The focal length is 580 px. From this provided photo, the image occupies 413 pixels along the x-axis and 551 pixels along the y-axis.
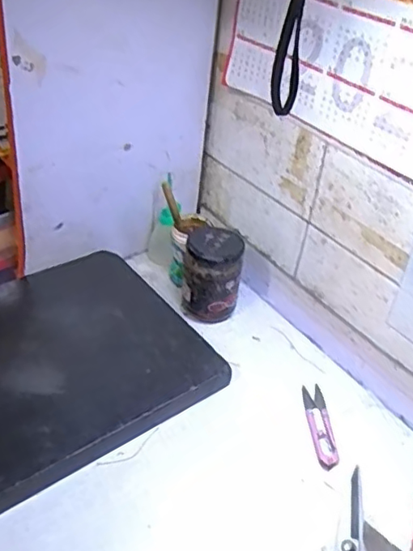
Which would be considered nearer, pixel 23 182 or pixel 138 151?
pixel 23 182

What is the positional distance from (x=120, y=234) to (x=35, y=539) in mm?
380

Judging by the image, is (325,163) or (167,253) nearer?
(325,163)

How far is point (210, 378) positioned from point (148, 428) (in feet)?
0.263

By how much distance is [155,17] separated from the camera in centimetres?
61.5

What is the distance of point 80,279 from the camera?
2.288 feet

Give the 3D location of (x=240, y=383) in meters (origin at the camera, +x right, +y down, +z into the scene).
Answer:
(0.037, 0.117, 0.633)

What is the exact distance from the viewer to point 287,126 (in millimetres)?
659

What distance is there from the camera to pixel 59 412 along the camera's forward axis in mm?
539

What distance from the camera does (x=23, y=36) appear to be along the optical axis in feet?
1.763

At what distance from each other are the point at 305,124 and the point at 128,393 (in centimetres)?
33.8

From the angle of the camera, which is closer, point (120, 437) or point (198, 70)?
point (120, 437)

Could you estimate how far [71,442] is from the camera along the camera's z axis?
516mm

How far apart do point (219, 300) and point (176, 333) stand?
6.2 centimetres

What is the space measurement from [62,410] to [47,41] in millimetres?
349

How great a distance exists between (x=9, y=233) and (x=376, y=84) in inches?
16.95

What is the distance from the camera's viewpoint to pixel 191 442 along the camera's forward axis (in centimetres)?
57.5

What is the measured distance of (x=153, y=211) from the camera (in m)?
0.751

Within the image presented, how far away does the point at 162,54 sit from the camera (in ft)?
2.116

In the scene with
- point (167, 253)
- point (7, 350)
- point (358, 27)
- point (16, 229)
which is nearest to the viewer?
point (358, 27)

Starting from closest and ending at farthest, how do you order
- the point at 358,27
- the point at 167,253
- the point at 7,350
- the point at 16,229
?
the point at 358,27, the point at 7,350, the point at 16,229, the point at 167,253

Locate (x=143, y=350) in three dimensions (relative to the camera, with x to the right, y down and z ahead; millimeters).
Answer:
(-67, 79, 618)

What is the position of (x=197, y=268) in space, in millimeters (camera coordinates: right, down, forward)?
(-9, -8, 643)
